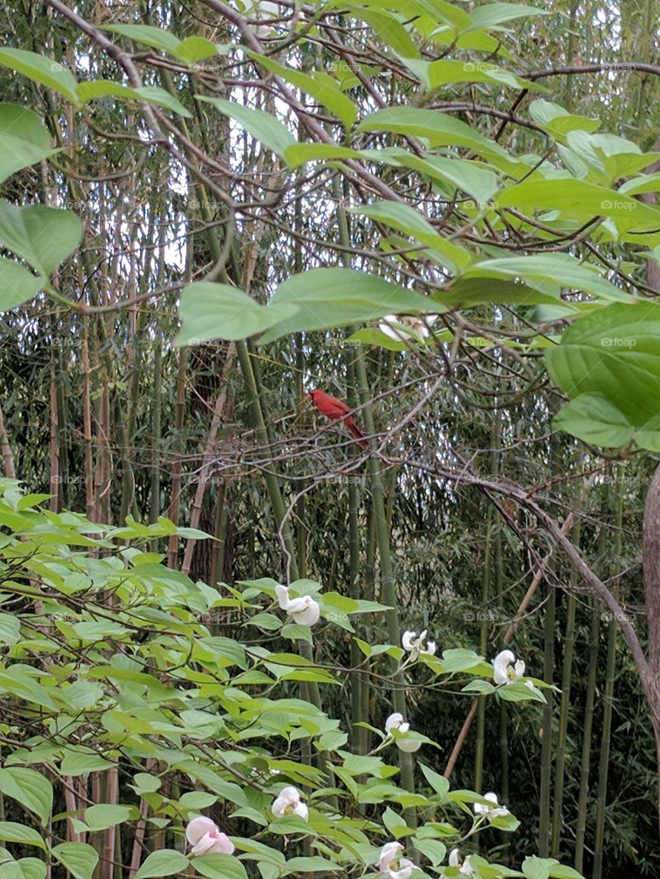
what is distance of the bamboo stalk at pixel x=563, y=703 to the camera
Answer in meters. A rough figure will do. 4.75
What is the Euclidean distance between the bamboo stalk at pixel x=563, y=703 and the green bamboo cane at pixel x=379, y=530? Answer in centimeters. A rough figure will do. 106
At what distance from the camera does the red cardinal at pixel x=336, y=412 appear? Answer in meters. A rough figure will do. 3.63
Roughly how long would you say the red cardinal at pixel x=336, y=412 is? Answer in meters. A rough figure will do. 0.20
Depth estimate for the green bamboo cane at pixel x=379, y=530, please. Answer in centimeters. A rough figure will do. 419
